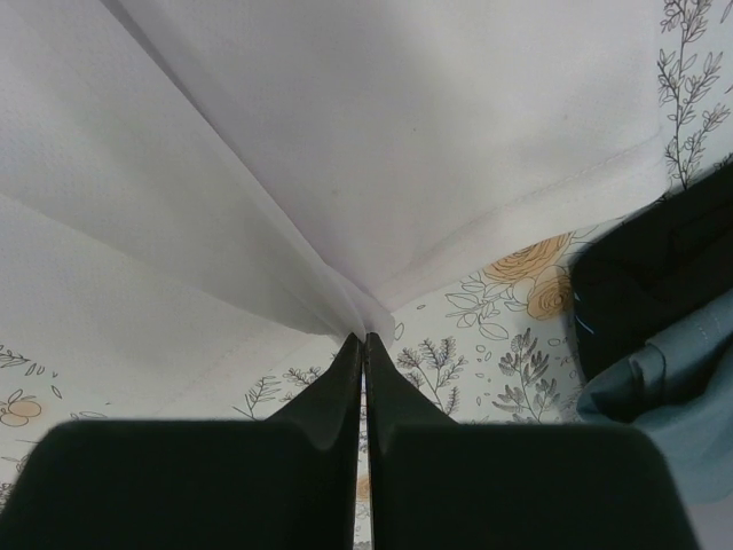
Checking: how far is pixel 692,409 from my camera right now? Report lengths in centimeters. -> 15.8
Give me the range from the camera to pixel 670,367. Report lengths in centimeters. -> 15.9
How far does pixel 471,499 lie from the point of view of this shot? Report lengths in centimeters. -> 3.0
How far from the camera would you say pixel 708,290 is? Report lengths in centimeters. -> 16.1
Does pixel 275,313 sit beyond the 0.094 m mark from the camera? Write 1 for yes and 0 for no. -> 1
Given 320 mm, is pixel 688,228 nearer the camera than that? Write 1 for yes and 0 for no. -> 1
